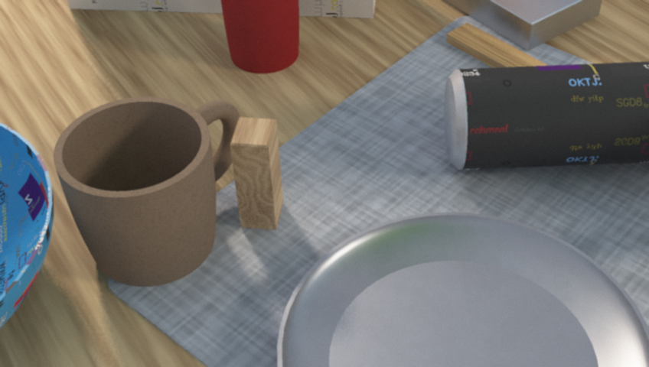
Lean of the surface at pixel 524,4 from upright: 90°
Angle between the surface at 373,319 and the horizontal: 0°
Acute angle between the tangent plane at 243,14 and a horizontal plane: 89°
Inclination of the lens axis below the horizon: 43°
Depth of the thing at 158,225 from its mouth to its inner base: 61 millimeters
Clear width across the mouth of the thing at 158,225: 63 millimeters
